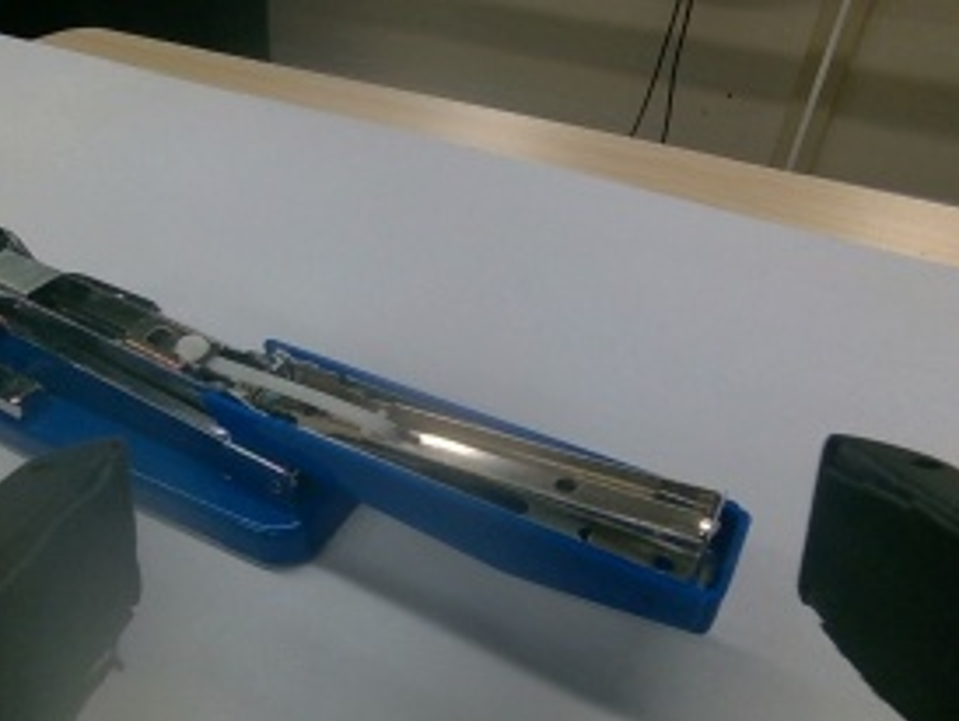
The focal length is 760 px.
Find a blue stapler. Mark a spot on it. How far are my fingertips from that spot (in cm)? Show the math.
Where the fingertips would meet: pixel (461, 463), depth ~ 11.2 cm
Blue stapler: pixel (271, 435), depth ~ 16.7 cm
Forward = object depth - fingertip depth = 16.7 - 11.2 = 5.5 cm
Right of the fingertips ~ -3.7 cm
Down from the fingertips ~ -0.3 cm
Total distance = sqrt(forward**2 + right**2 + down**2) = sqrt(5.5**2 + (-3.7)**2 + (-0.3)**2) = 6.6 cm
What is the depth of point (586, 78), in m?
1.33
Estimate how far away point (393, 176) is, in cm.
32.1
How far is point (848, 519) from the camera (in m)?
0.09
